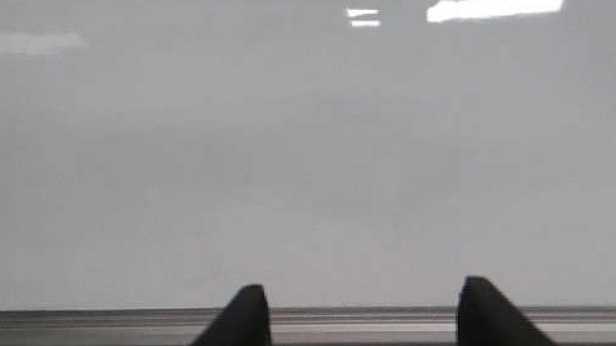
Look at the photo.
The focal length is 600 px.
Prompt: how far left or right do the fingers have to go to be in line with the board at 338,124
Use inches. Reply in plain English.
Response: Looks like 0.4 inches to the left.

Prompt: How far does the hand have to reach forward to get level with the board at 338,124 (inches)? Reply in plain English.
Response: 6.0 inches from the fingertips.

